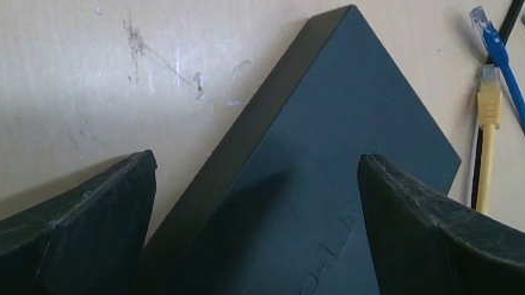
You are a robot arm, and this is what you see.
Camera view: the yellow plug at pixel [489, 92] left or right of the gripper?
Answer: Confirmed: right.
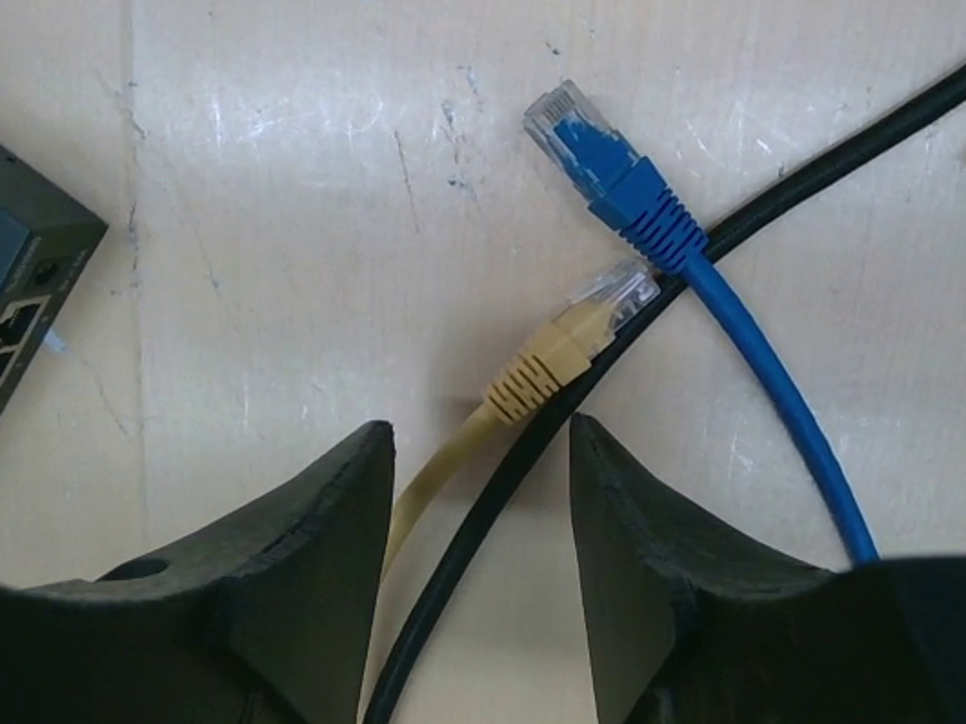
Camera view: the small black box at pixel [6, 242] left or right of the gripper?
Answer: Confirmed: left.
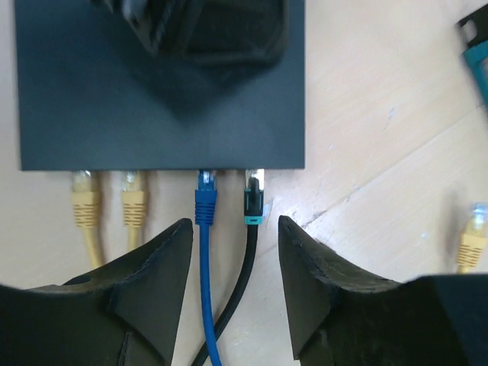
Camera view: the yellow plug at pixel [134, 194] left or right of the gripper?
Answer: Confirmed: left.
